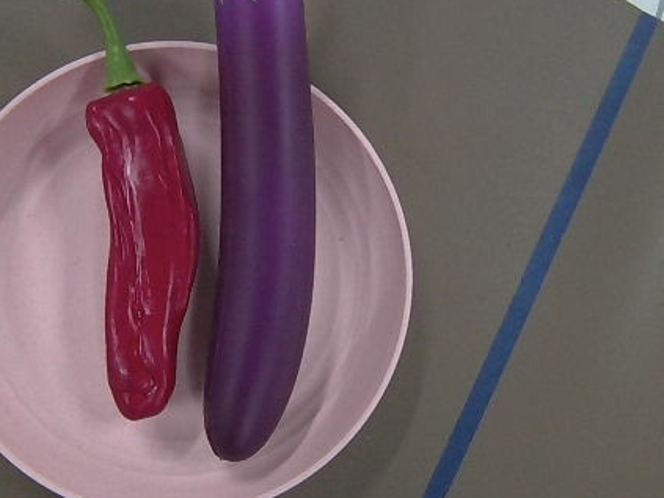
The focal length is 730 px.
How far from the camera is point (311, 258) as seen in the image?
293 millimetres

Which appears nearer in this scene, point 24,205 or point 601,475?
point 24,205

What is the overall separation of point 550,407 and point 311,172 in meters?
0.165

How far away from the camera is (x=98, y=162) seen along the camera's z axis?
0.319 metres

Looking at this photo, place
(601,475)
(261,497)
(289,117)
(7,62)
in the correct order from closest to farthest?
(289,117) < (261,497) < (7,62) < (601,475)

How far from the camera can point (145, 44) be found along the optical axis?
306 mm

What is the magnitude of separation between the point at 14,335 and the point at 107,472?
7.0 cm

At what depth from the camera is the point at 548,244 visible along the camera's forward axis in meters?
0.358

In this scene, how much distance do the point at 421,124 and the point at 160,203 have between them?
13.5 cm

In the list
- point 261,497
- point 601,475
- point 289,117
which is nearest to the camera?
point 289,117

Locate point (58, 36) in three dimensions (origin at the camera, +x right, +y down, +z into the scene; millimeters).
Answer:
(-125, -97, 329)

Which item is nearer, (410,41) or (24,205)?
(24,205)

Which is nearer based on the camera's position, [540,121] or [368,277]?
[368,277]

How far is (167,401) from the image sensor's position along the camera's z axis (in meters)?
0.298

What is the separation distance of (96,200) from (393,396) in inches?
6.36

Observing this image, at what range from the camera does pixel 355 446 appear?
0.334 m

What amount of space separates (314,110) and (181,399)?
0.140m

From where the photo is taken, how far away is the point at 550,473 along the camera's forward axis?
1.139 feet

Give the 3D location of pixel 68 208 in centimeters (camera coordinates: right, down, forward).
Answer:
(-11.6, -1.8, 31.7)

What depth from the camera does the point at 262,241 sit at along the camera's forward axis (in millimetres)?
281

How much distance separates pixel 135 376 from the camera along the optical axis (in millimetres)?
291

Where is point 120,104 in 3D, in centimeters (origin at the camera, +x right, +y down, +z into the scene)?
(-8.4, -5.7, 28.5)
